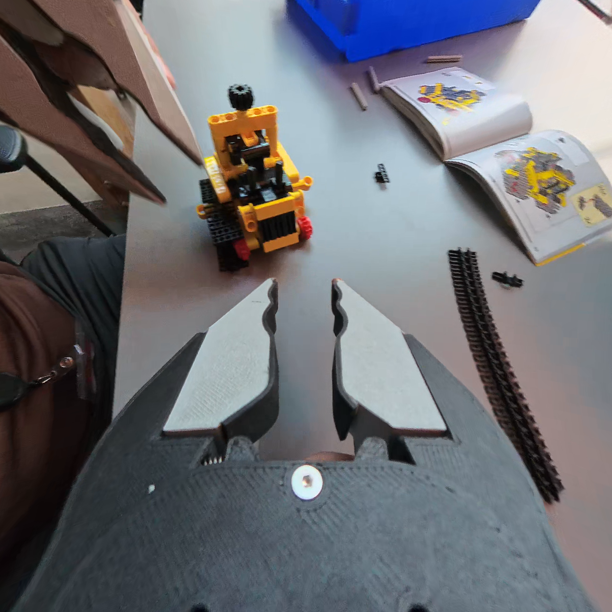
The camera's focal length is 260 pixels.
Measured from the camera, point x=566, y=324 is 7 in away.
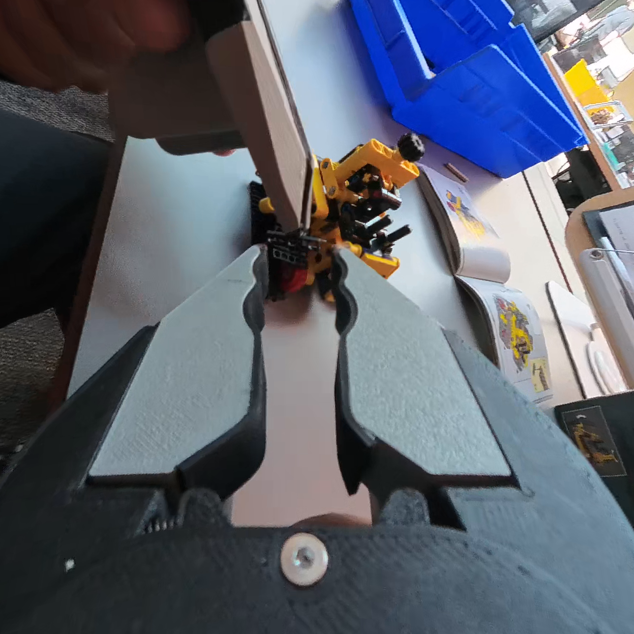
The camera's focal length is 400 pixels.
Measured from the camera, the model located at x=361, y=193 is 8 in away.
